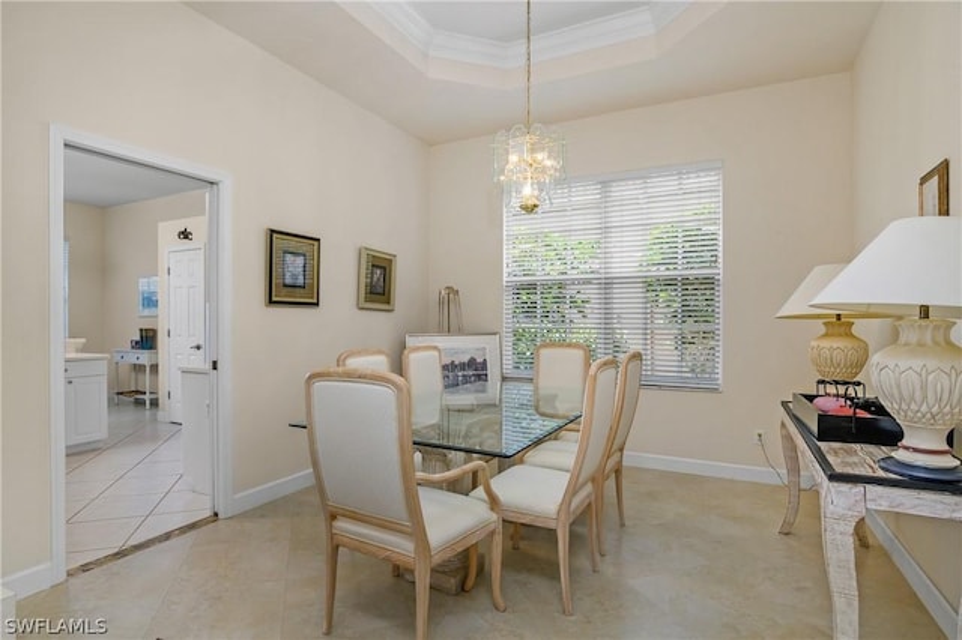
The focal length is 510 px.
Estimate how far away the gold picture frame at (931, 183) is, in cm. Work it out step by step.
Opposite edges: (943, 158), (943, 216)
Physical size ≈ 24.8 cm
Size in pixels = 216 - 158 = 58 px
Distance = focal length * physical size / size in pixels = 510 * 24.8 / 58 = 218.1 cm
